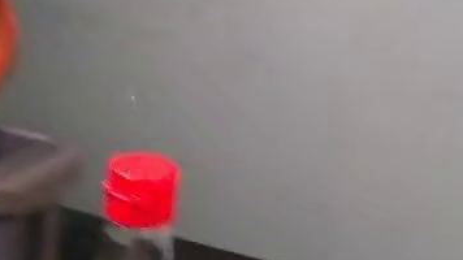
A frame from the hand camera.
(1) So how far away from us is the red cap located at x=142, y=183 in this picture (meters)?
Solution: The depth is 0.196 meters.
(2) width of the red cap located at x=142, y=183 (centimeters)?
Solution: Probably around 2.8 centimeters.
